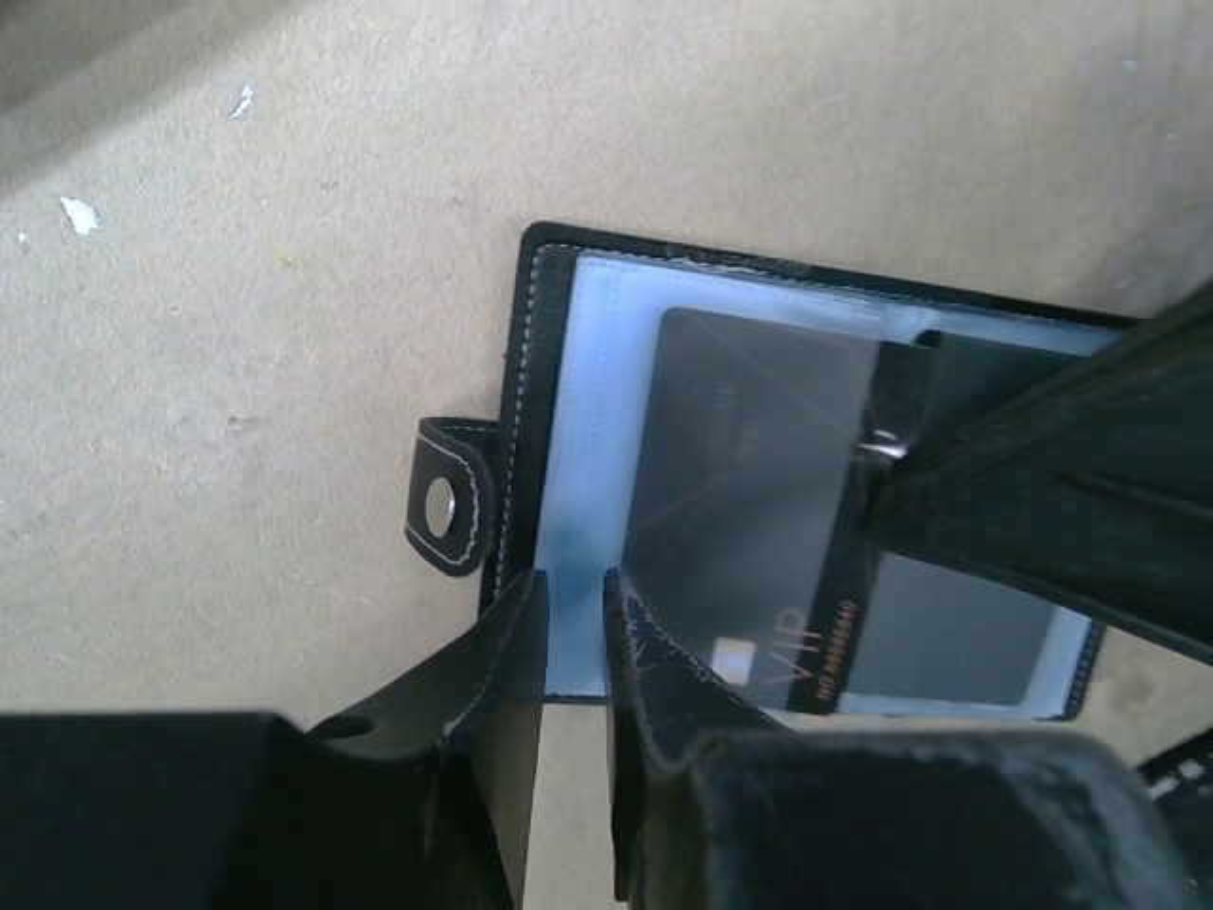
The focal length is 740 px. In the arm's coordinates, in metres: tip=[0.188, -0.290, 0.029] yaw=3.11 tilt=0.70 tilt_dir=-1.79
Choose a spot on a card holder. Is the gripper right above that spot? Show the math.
Card holder: at (569, 361)
Going straight down, the gripper lands at: (569, 570)
Gap right in the image ≈ 0.000 m
Gap up in the image ≈ 0.044 m
Image right, in the arm's axes = (cos(yaw), sin(yaw)) = (cos(3.11), sin(3.11)) = (-1.000, 0.032)
Image up, in the arm's axes = (-sin(yaw), cos(yaw)) = (-0.032, -1.000)
Move = gap right × image right + gap up × image up = 0.000 × (-1.000, 0.032) + 0.044 × (-0.032, -1.000) = (-0.001, -0.044) m
Goal = tip + move = (0.188, -0.290) + (-0.001, -0.044) = (0.187, -0.334) m
Length of the move = √((-0.001)² + (-0.044)²) = 0.044 m
Lined up (within 0.02 m)? 0.044 ≥ 0.02, so no
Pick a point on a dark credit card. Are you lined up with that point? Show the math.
Dark credit card: at (759, 512)
Going straight down, the gripper lands at: (569, 570)
Gap right in the image ≈ 0.041 m
Gap up in the image ≈ 0.012 m
Image right, in the arm's axes = (cos(yaw), sin(yaw)) = (cos(3.11), sin(3.11)) = (-1.000, 0.032)
Image up, in the arm's axes = (-sin(yaw), cos(yaw)) = (-0.032, -1.000)
Move = gap right × image right + gap up × image up = 0.041 × (-1.000, 0.032) + 0.012 × (-0.032, -1.000) = (-0.041, -0.011) m
Goal = tip + move = (0.188, -0.290) + (-0.041, -0.011) = (0.147, -0.301) m
Length of the move = √((-0.041)² + (-0.011)²) = 0.042 m
Lined up (within 0.02 m)? 0.042 ≥ 0.02, so no
